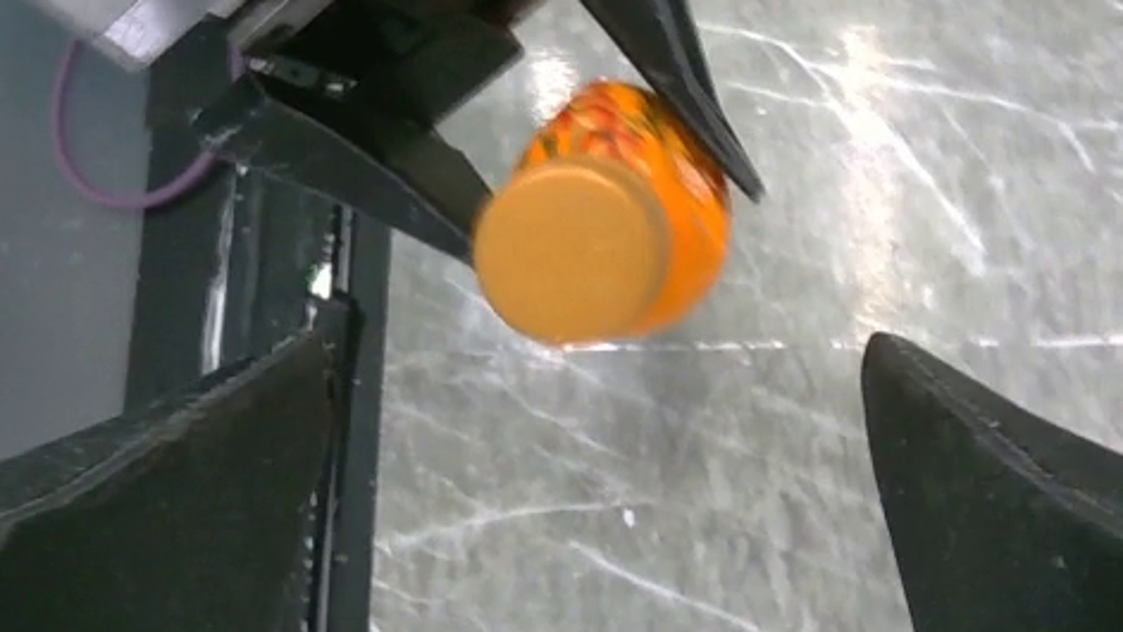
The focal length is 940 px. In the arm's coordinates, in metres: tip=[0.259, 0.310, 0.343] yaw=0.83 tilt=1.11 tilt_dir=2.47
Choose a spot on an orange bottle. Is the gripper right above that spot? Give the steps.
Orange bottle: pixel (604, 234)
Going straight down, the gripper lands at: (719, 428)
Offset right in the image ≈ -0.004 m
Offset up in the image ≈ 0.029 m
Image right, in the arm's axes = (cos(yaw), sin(yaw)) = (cos(0.83), sin(0.83)) = (0.675, 0.738)
Image up, in the arm's axes = (-sin(yaw), cos(yaw)) = (-0.738, 0.675)
Move = offset right × image right + offset up × image up = -0.004 × (0.675, 0.738) + 0.029 × (-0.738, 0.675) = (-0.024, 0.017) m
Goal = tip + move = (0.259, 0.310) + (-0.024, 0.017) = (0.235, 0.327) m
Length of the move = √((-0.024)² + 0.017²) = 0.029 m
Lined up (within 0.02 m)? 0.029 ≥ 0.02, so no
